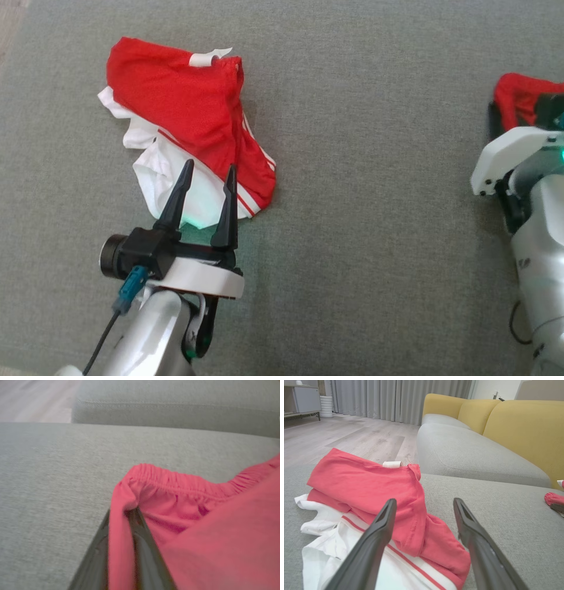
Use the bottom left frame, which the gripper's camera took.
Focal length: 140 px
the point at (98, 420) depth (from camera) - 13 in.
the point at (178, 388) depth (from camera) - 12 in.
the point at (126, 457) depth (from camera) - 6 in.
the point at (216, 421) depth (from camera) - 13 in.
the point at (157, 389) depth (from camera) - 12 in.
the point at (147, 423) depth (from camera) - 13 in.
